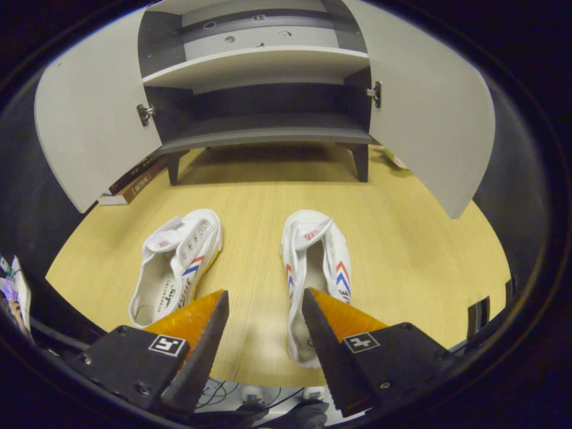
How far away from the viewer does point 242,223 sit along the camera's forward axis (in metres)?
0.324

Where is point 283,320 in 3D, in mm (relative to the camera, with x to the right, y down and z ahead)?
(1, 144, 197)

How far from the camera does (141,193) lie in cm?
41.1

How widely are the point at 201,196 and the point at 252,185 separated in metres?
0.119

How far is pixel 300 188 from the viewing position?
400mm

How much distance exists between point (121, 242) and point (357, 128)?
577 millimetres

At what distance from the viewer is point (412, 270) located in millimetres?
238

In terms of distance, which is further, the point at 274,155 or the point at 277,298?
the point at 274,155

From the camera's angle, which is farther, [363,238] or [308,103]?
[308,103]

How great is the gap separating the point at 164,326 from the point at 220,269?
7.07 inches

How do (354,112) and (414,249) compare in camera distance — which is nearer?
(414,249)

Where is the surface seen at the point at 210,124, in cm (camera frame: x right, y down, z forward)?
(-20.0, -29.0, 44.7)

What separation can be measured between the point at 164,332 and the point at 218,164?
507mm

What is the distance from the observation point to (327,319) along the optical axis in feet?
0.323

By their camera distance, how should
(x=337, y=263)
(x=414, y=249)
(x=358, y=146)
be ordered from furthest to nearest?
(x=358, y=146) → (x=414, y=249) → (x=337, y=263)

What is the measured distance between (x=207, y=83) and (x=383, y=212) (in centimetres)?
62.6

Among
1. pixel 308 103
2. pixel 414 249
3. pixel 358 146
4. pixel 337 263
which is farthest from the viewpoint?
pixel 308 103

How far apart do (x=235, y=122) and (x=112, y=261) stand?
47.1 cm

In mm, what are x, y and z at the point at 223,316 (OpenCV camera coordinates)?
(-44, 86, 116)

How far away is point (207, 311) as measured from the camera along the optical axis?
0.336 feet

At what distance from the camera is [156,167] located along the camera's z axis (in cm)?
48.1

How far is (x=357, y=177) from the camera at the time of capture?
1.416 feet

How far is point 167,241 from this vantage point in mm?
198
